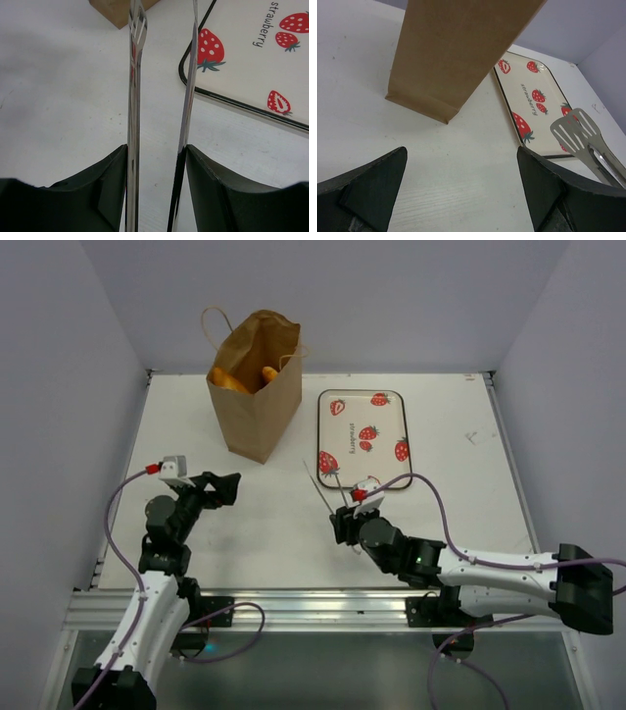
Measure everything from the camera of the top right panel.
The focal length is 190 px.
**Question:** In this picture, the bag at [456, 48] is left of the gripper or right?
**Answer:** Left

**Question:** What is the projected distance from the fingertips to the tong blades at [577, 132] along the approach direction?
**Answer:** 87 millimetres

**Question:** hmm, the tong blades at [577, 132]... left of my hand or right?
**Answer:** Right

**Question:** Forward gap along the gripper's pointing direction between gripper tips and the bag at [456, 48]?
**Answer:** 134 millimetres

